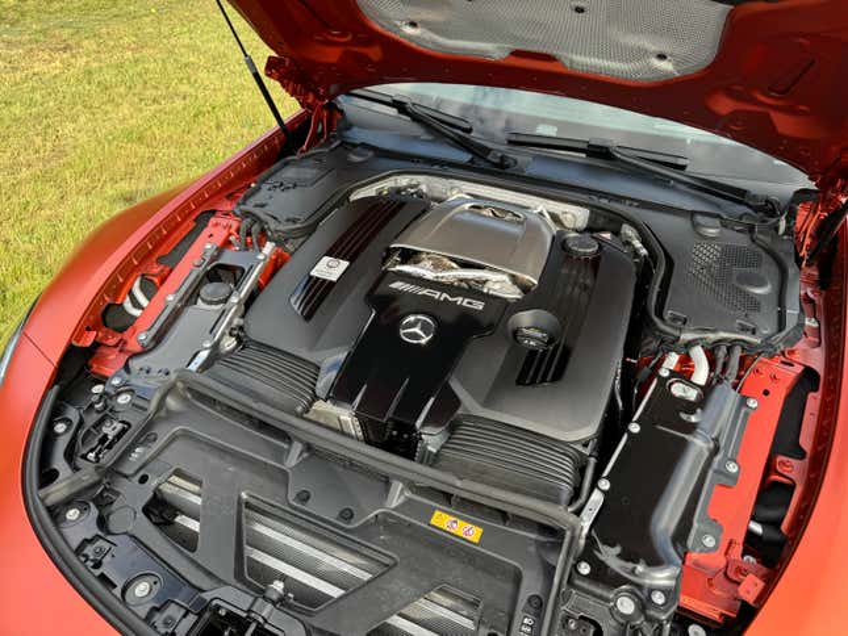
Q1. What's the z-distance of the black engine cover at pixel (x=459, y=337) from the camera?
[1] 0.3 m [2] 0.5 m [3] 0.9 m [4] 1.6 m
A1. 4

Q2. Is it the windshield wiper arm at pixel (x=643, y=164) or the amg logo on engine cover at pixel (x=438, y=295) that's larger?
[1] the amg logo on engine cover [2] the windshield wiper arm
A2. 2

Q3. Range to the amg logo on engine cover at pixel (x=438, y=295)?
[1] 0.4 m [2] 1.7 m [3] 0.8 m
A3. 2

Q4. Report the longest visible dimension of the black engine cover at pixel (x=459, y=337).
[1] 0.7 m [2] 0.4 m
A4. 1

